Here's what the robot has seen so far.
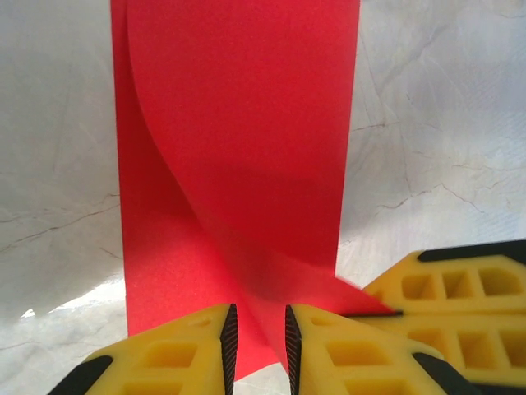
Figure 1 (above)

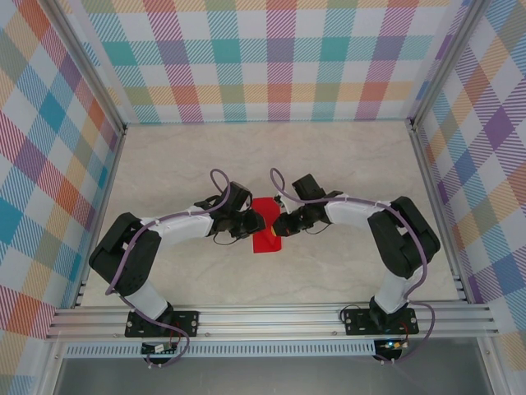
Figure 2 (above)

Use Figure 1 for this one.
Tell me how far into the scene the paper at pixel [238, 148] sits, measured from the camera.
11.9 cm
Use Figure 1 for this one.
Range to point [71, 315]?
10.0 cm
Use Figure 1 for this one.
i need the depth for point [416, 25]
16.0 cm
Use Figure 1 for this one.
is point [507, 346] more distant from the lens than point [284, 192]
no
